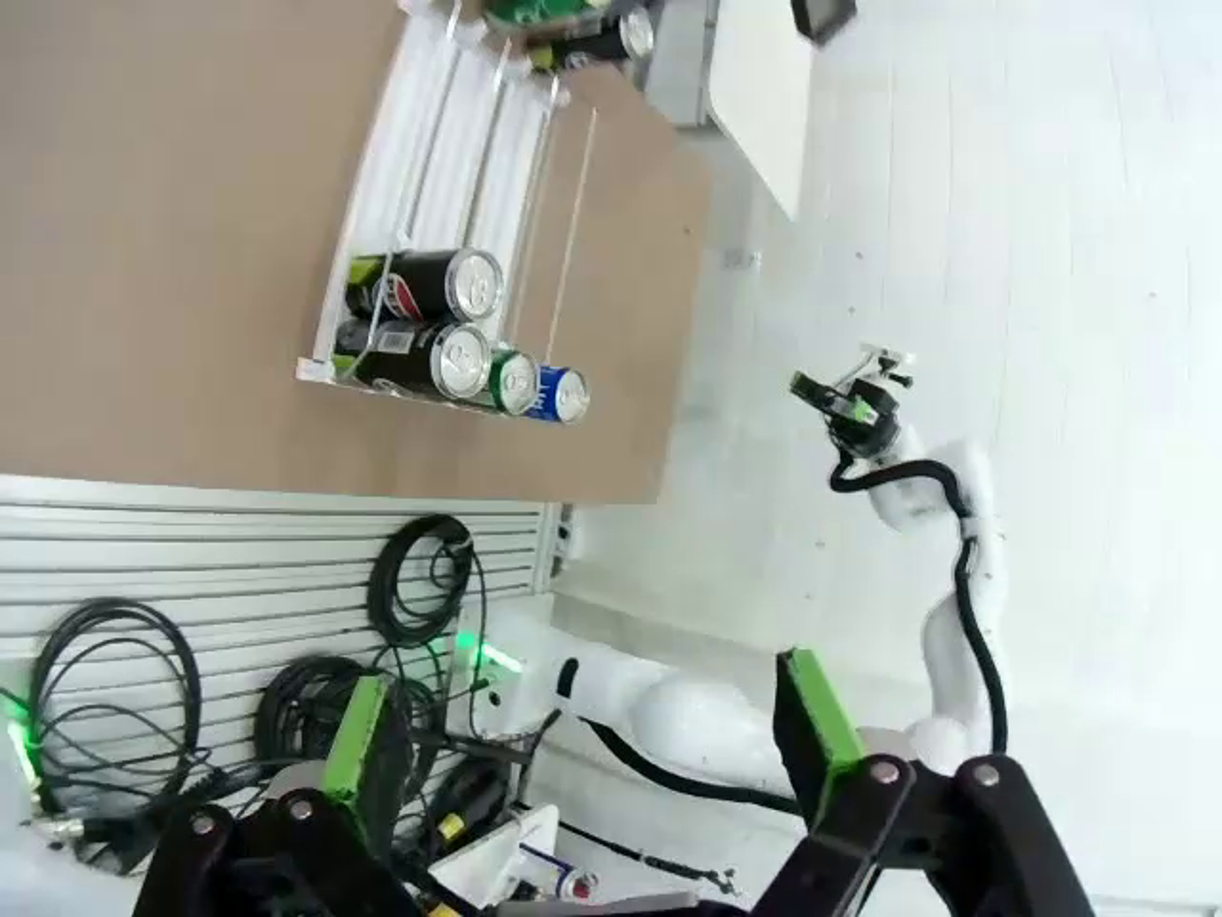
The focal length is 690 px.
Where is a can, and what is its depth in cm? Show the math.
Location: (562, 402)
Edges: (552, 422), (569, 369)
Apparent span = √((569 − 552)² + (422 − 369)²) = 56 px
True span ≈ 5.0 cm
Depth = focal length × true span / apparent span = 690 × 5.0 / 56 = 61.6 cm
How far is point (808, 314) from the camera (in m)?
2.02
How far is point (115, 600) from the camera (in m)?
0.53
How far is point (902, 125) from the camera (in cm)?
187.1
